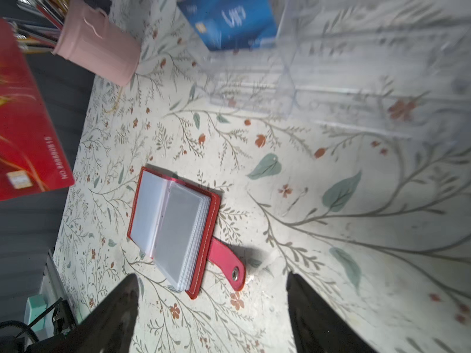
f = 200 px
Getting the TCP in line with the red VIP credit card at (3,157) takes 17.0 centimetres to the left and 2.8 centimetres up.
The red VIP credit card at (3,157) lies ahead of the gripper tips, along the gripper axis, by 8.2 centimetres.
